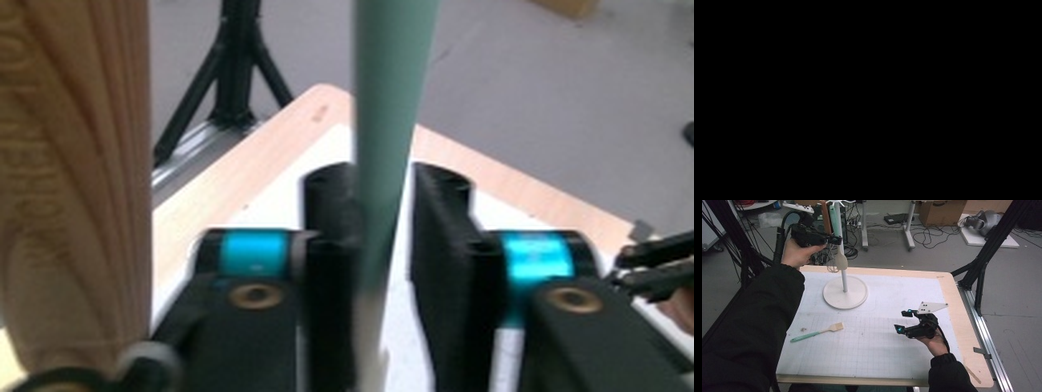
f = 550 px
Along the camera's viewing axis, the surface at (x=667, y=34) is 311 centimeters out.
From the viewpoint of this photo, the surface at (x=521, y=51) is 252 centimeters away.
Of the surface at (x=601, y=117) and the surface at (x=495, y=32), the one with the larger depth is the surface at (x=495, y=32).
The surface at (x=477, y=246) sits 8 centimeters from the camera.
